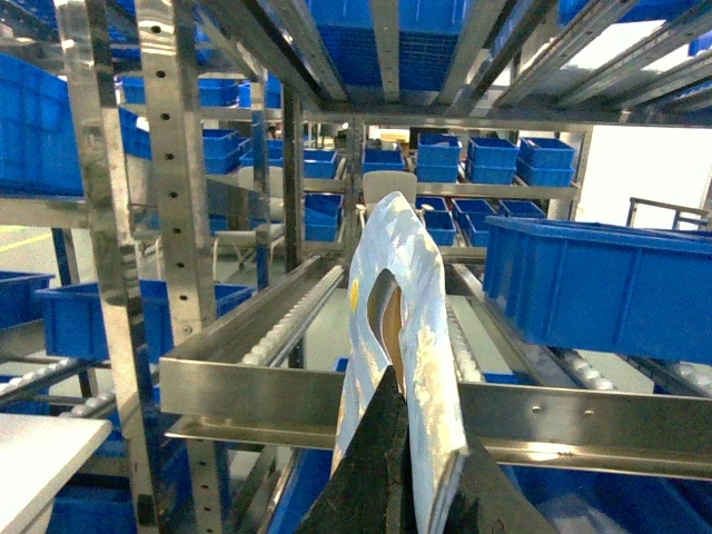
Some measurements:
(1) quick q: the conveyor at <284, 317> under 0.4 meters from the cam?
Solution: No.
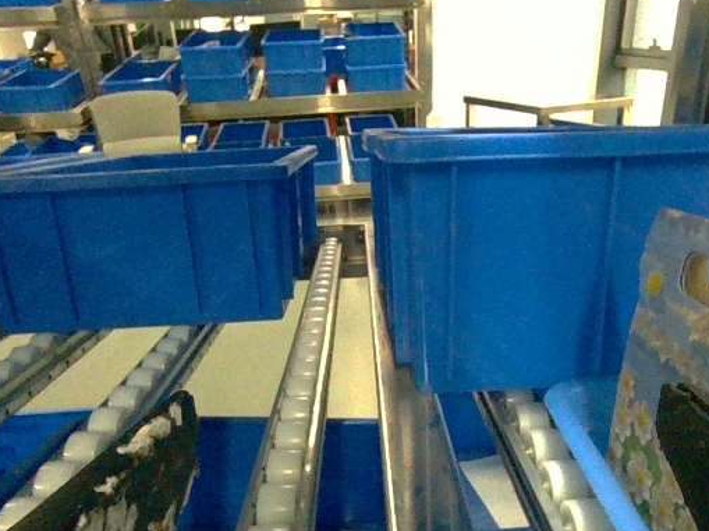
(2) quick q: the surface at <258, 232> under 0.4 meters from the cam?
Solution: No.
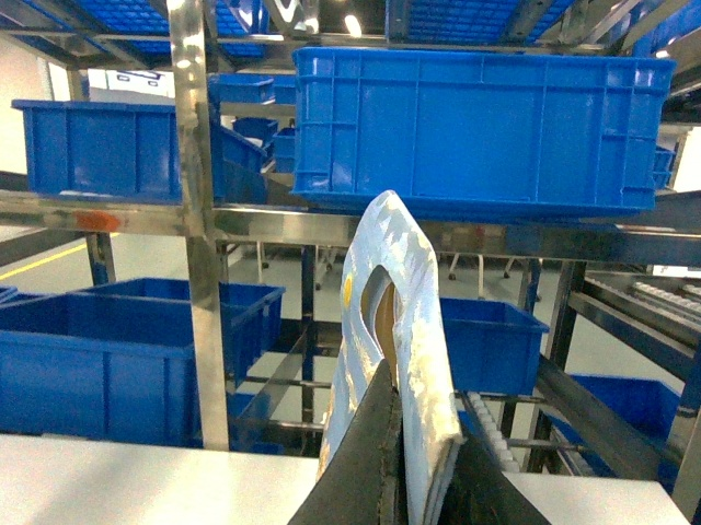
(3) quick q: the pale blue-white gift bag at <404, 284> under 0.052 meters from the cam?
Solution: No.
